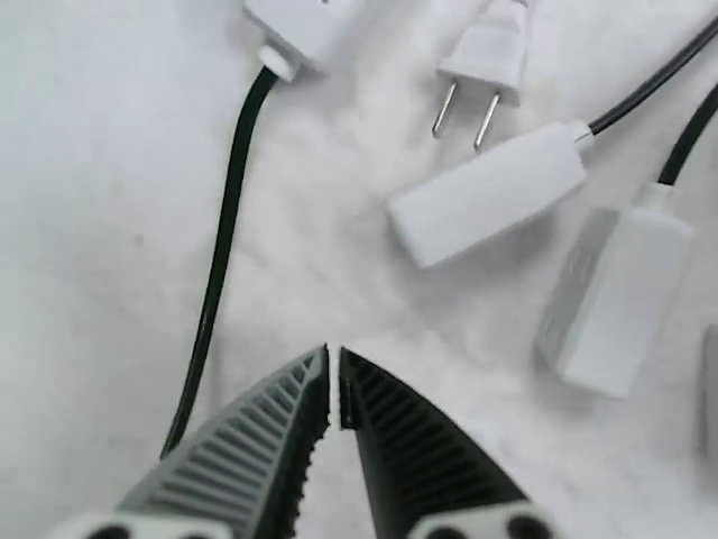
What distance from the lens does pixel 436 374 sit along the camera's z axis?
170 millimetres

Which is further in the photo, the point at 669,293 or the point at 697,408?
the point at 697,408

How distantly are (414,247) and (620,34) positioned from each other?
0.270ft

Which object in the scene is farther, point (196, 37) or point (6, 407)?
point (6, 407)

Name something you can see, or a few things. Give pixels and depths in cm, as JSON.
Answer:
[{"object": "loose two-prong plug", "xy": [488, 62], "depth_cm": 13.4}]

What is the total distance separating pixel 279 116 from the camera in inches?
6.25

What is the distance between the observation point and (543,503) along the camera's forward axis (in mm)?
174

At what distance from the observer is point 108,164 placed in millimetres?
173

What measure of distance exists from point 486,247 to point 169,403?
0.13m

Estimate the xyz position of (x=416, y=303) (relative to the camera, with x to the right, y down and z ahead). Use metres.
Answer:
(0.019, 0.011, 0.166)

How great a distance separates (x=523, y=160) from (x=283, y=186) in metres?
0.07

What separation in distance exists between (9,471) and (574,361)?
228 mm

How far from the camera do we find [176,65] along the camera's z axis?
0.527 feet

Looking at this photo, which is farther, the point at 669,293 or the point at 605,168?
the point at 605,168

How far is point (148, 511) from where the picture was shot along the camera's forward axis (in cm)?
7.3

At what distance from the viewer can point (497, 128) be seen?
149 mm

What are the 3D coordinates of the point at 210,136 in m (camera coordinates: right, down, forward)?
(-0.048, -0.043, 0.164)

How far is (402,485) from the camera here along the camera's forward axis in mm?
88
